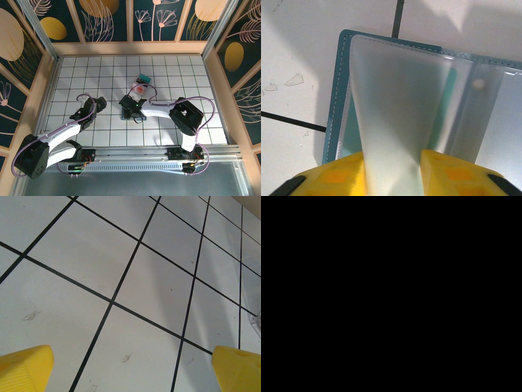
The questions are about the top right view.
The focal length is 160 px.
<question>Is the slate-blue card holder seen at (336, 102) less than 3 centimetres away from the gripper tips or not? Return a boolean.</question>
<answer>False</answer>
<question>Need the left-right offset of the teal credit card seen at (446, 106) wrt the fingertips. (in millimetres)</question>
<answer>Right by 30 millimetres.</answer>
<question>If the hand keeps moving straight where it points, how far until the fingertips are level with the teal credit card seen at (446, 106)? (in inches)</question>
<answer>0.6 inches.</answer>
